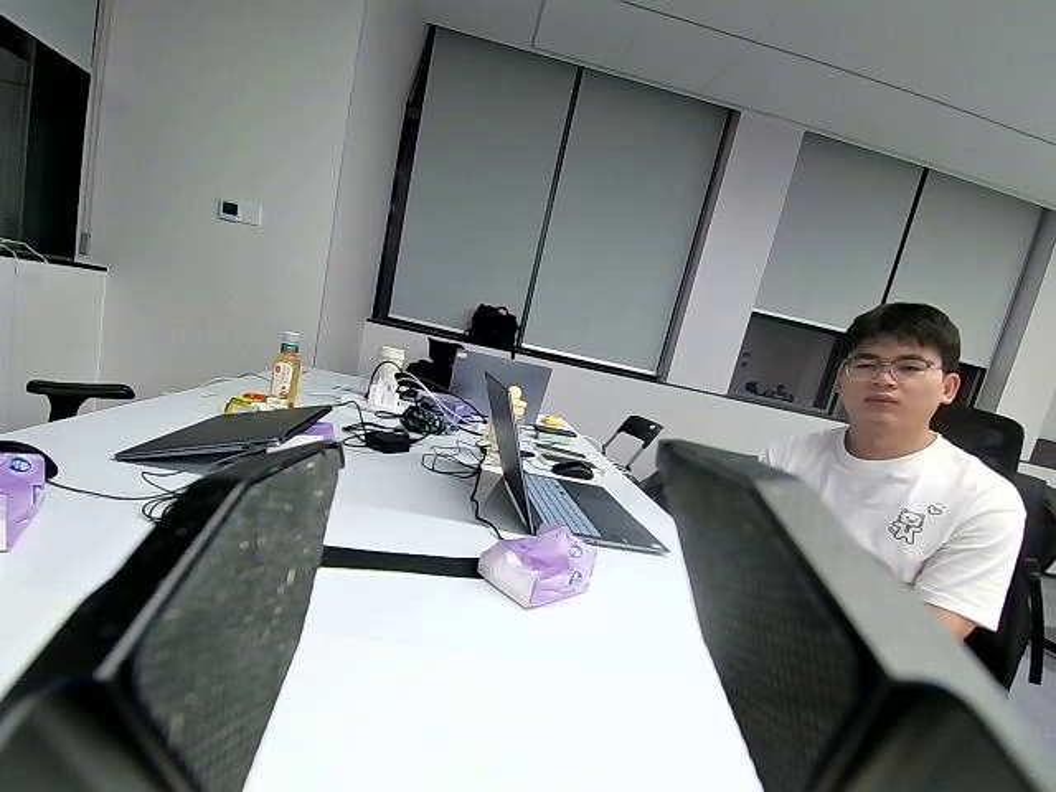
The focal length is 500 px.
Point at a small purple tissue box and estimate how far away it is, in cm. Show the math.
Position in the image: (545, 568)
Edges: (493, 582), (595, 549)
Size in pixels = sqrt((595 - 493)^2 + (582 - 549)^2) = 107 px
True size ≈ 13.4 cm
Distance from the camera = focal length * true size / size in pixels = 500 * 13.4 / 107 = 62.6 cm
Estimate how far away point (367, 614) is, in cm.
49.6
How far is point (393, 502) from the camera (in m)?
0.794
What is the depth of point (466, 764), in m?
0.350
